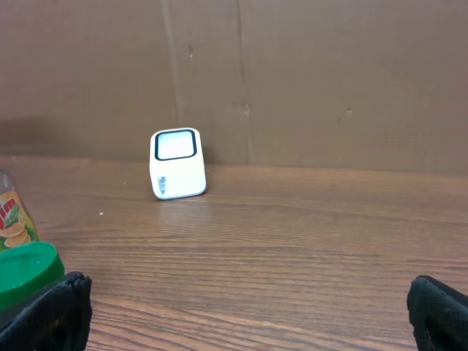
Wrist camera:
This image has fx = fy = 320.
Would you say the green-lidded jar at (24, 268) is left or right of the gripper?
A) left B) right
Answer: A)
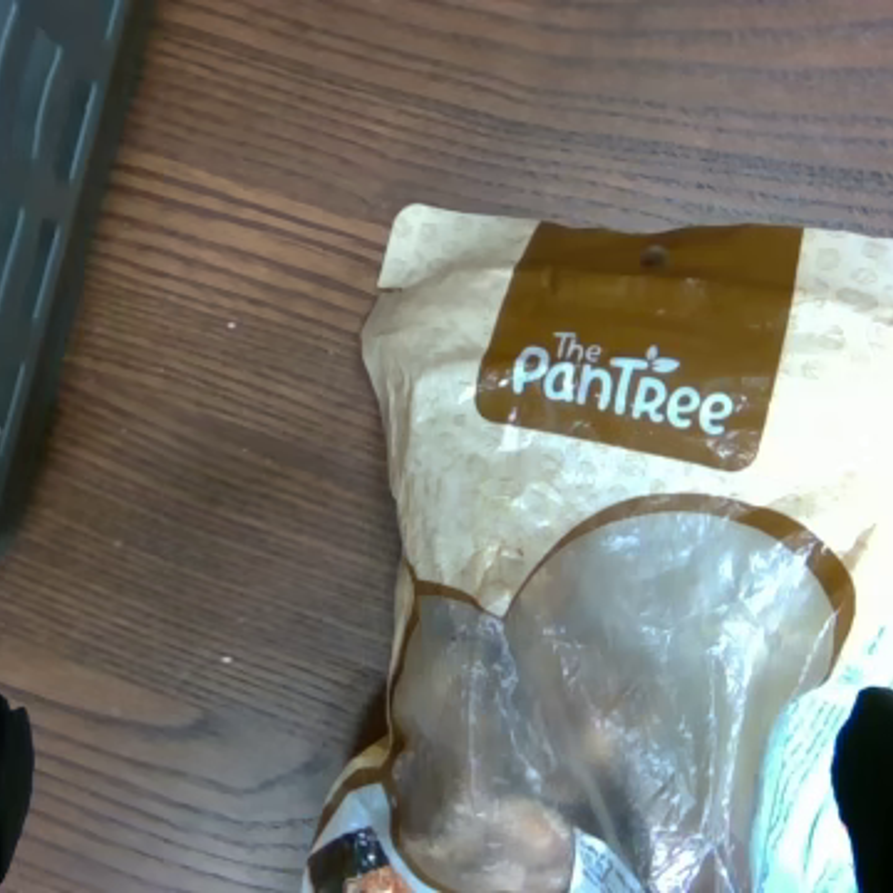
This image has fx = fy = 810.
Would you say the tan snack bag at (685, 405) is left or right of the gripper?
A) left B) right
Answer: B)
